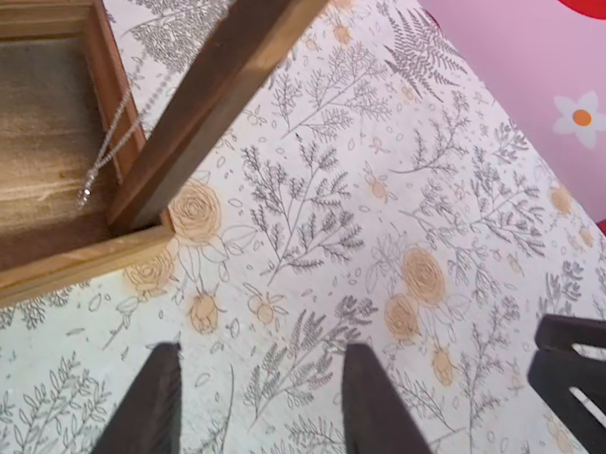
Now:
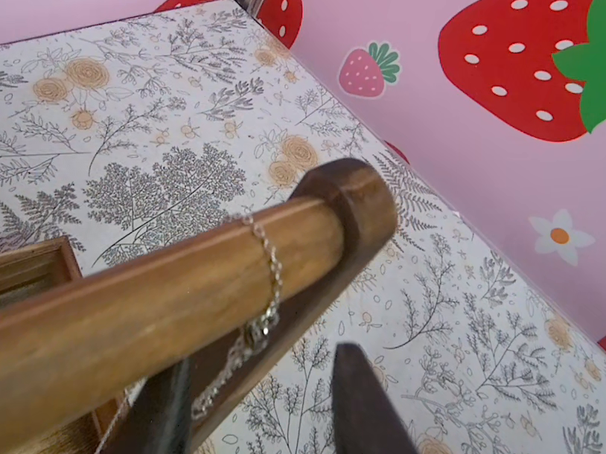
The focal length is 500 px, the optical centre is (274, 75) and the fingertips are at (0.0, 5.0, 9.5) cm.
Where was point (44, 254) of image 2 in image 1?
[77, 6]
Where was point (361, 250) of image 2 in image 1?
out of view
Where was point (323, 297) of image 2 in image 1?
out of view
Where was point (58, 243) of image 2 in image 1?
[91, 0]
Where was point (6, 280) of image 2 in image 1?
[39, 25]
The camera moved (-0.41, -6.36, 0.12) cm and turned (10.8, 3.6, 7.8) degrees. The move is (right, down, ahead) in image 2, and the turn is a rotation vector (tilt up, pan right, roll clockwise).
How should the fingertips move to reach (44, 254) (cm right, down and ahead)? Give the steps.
In image 1: (77, 6)
Lens distortion: small, but non-square pixels can throw off triangulation
Estimated depth ≈ 30.3 cm
Right of the camera ≈ -13.9 cm
Down from the camera ≈ 10.1 cm
Offset = (right, down, depth) - fingertips = (-13.9, 10.1, 30.3) - (0.0, 5.0, 9.5) = (-13.9, 5.1, 20.8) cm
Between the fingers? no
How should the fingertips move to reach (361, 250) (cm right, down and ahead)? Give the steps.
In image 1: out of view, so can't triangulate
Estimated depth ≈ 11.7 cm
Right of the camera ≈ 2.0 cm
Down from the camera ≈ 3.8 cm
Offset = (right, down, depth) - fingertips = (2.0, 3.8, 11.7) - (0.0, 5.0, 9.5) = (2.0, -1.2, 2.2) cm
Between the fingers? no
